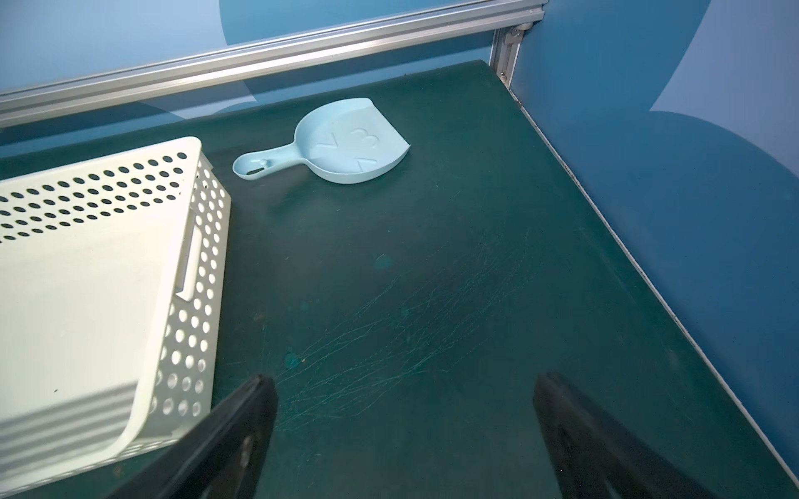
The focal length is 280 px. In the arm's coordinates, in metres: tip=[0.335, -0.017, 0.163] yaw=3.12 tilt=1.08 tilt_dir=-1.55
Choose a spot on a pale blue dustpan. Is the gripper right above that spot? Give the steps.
Pale blue dustpan: pixel (350, 146)
Going straight down, the gripper lands at: (418, 429)
Error right in the image ≈ -0.084 m
Error up in the image ≈ 0.300 m
Image right, in the arm's axes = (cos(yaw), sin(yaw)) = (cos(3.12), sin(3.12)) = (-1.000, 0.022)
Image up, in the arm's axes = (-sin(yaw), cos(yaw)) = (-0.022, -1.000)
Move = error right · image right + error up · image up = -0.084 · (-1.000, 0.022) + 0.300 · (-0.022, -1.000) = (0.077, -0.302) m
Goal = tip + move = (0.335, -0.017) + (0.077, -0.302) = (0.412, -0.319) m
Distance to move = √(0.077² + (-0.302)²) = 0.312 m
Lined up (within 0.02 m)? 0.312 ≥ 0.02, so no
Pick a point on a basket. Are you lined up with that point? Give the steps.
Basket: pixel (186, 346)
Going straight down, the gripper lands at: (418, 429)
Error right in the image ≈ -0.177 m
Error up in the image ≈ 0.045 m
Image right, in the arm's axes = (cos(yaw), sin(yaw)) = (cos(3.12), sin(3.12)) = (-1.000, 0.022)
Image up, in the arm's axes = (-sin(yaw), cos(yaw)) = (-0.022, -1.000)
Move = error right · image right + error up · image up = -0.177 · (-1.000, 0.022) + 0.045 · (-0.022, -1.000) = (0.176, -0.049) m
Goal = tip + move = (0.335, -0.017) + (0.176, -0.049) = (0.511, -0.066) m
Distance to move = √(0.176² + (-0.049)²) = 0.183 m
Lined up (within 0.02 m)? 0.183 ≥ 0.02, so no
